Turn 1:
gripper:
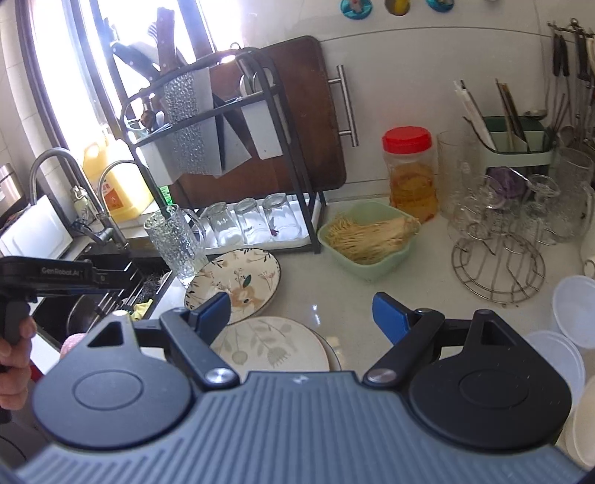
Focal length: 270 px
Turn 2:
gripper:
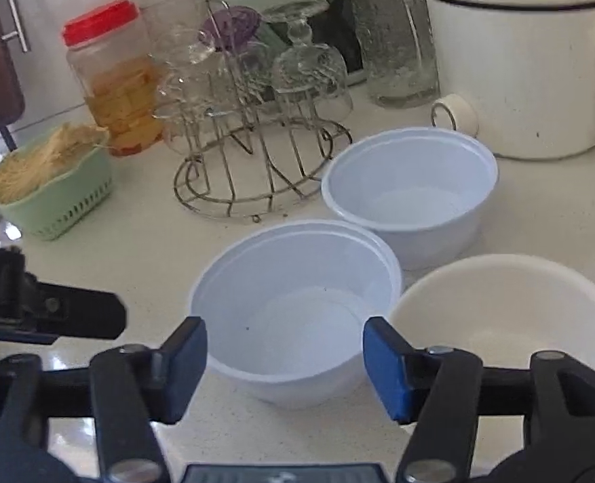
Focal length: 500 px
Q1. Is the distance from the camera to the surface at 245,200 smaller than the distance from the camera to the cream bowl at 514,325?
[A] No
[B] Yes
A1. [A]

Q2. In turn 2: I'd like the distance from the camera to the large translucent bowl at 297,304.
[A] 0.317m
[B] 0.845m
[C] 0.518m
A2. [A]

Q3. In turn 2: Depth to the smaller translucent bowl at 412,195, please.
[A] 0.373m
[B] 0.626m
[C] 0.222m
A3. [A]

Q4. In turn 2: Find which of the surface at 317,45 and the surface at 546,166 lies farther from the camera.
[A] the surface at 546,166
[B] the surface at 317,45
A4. [B]

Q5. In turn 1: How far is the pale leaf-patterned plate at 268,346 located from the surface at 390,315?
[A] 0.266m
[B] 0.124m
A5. [A]

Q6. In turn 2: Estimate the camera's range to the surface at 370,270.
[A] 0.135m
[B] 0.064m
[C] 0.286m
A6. [C]

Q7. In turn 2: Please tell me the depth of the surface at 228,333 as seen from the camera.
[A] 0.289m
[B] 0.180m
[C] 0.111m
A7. [A]

